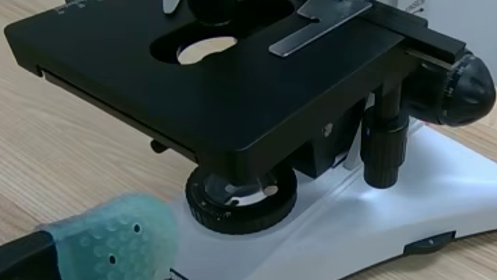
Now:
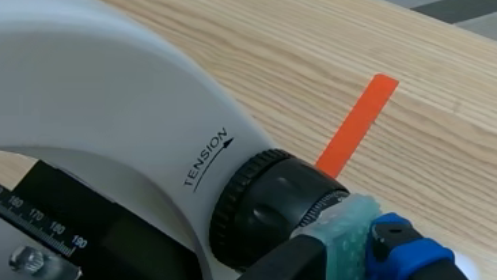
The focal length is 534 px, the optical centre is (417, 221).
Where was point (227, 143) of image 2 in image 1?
[422, 9]
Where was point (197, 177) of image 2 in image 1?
[413, 12]
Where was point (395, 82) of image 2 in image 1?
hidden
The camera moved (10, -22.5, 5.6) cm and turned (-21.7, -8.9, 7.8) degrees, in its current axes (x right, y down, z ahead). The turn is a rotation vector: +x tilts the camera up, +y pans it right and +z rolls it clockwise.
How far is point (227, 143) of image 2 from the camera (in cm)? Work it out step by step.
Match in image 1: (422, 9)
Lens distortion: small
Without the rotation = (422, 9) rotated by (21.7, 8.9, -7.8) degrees = (466, -292)
Shift in y = -292 - 143 = -435 px
Pixels from centre = -292 - 221 = -513 px
Depth = (focal length · move down - pixels from centre · move ahead) / shift = (534 · (-22.5) - (-513) · 5.6) / (-435) = (-12015 - (-2872.8)) / (-435) = -9142.2 / (-435) = 21.0 cm
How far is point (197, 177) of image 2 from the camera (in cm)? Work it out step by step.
Match in image 1: (413, 12)
Lens distortion: small
Without the rotation = (413, 12) rotated by (21.7, 8.9, -7.8) degrees = (455, -284)
Shift in y = -284 - 177 = -461 px
Pixels from centre = -284 - 221 = -505 px
Depth = (focal length · move down - pixels from centre · move ahead) / shift = (534 · (-22.5) - (-505) · 5.6) / (-461) = (-12015 - (-2828)) / (-461) = -9187 / (-461) = 19.9 cm
